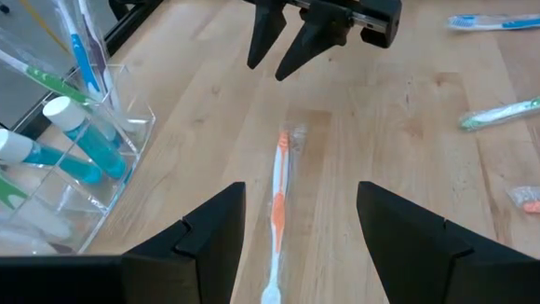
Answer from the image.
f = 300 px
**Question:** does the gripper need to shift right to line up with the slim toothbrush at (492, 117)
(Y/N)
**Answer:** Y

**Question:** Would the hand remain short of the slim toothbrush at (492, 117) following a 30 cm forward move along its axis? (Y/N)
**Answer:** N

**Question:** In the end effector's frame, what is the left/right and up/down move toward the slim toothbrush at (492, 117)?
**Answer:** 20.5 cm to the right and 2.4 cm down

